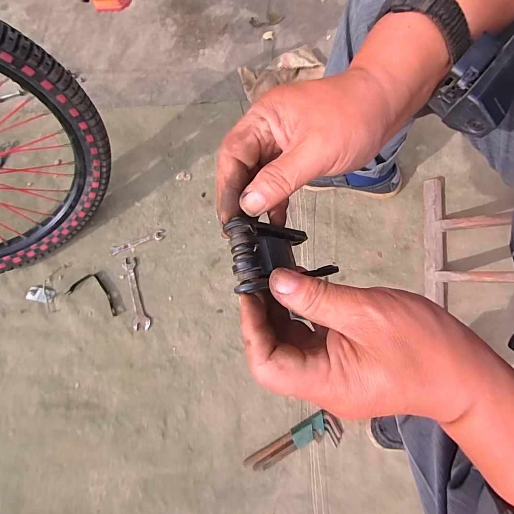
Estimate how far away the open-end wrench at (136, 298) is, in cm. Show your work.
Edges: (130, 256), (143, 331)
Physical span across the line of sight ≈ 15.8 cm
Apparent span = √((143 - 130)² + (331 - 256)²) = 76 px
Focal length ≈ 320 px
Depth = focal length · physical span / apparent span = 320 · 15.8 / 76 = 66.5 cm
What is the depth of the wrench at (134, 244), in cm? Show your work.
Edges: (111, 254), (165, 232)
Physical span across the line of sight ≈ 12.7 cm
Apparent span = √((165 - 111)² + (254 - 232)²) = 58 px
Depth = focal length · physical span / apparent span = 320 · 12.7 / 58 = 70.1 cm
